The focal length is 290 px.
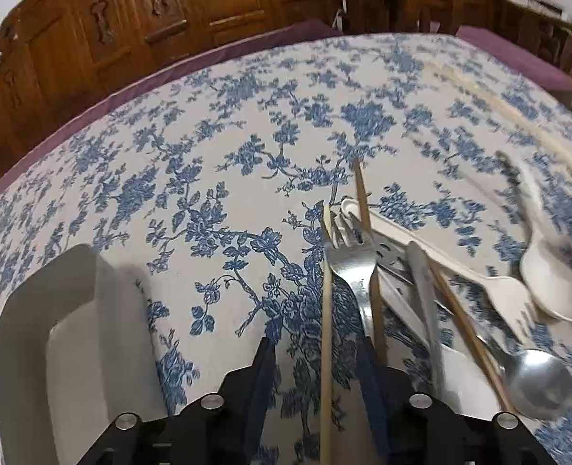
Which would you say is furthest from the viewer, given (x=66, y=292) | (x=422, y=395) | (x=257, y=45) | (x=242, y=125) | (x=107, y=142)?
(x=257, y=45)

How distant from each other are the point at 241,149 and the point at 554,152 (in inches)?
12.89

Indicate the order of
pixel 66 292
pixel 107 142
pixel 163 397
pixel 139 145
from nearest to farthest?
1. pixel 163 397
2. pixel 66 292
3. pixel 139 145
4. pixel 107 142

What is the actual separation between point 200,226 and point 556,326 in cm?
25.7

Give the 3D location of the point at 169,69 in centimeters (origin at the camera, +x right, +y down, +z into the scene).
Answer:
(-39.9, -55.7, 83.0)

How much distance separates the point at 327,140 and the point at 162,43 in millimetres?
987

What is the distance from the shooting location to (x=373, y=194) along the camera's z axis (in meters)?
0.20

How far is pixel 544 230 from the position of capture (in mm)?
159

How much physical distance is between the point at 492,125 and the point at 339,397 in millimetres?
299

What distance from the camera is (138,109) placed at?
0.39 metres

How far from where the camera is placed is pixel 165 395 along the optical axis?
141 mm

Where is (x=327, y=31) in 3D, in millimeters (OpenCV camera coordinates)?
(113, -669, 798)

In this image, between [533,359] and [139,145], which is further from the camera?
[139,145]

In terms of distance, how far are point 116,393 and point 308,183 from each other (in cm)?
18.2

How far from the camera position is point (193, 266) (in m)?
0.19

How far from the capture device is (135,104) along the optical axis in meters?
0.41

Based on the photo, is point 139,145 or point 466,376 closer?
point 466,376

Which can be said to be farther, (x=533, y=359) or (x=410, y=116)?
(x=410, y=116)

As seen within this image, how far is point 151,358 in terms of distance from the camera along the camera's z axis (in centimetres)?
15.1

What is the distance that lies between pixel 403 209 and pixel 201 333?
0.15m

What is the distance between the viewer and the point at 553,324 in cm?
12.0

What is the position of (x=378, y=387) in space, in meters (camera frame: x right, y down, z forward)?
(0.029, 0.049, 0.080)

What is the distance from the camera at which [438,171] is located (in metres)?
0.21
